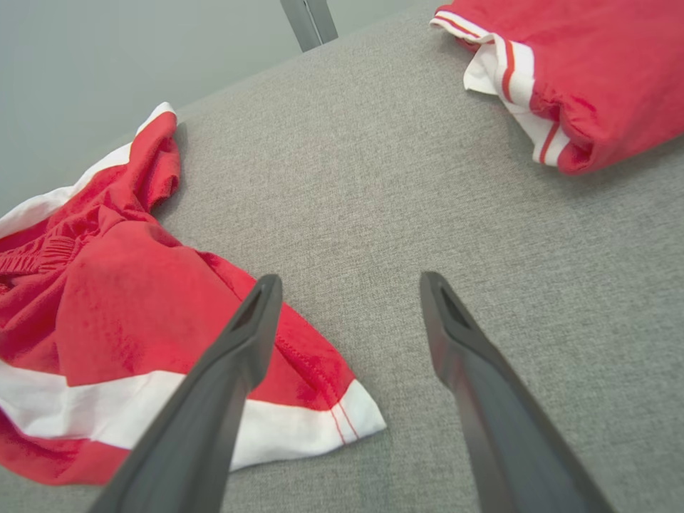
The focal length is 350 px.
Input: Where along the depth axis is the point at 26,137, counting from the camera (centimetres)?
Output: Approximately 77.6 cm.
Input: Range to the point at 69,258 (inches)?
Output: I'd say 9.8 in.
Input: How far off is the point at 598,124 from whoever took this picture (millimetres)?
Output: 138 mm from the camera.
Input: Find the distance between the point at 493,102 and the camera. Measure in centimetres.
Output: I'd estimate 21.2 cm.
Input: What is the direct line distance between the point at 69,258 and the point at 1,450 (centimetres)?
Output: 13.2 cm or so.
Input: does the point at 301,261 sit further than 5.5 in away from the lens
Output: Yes
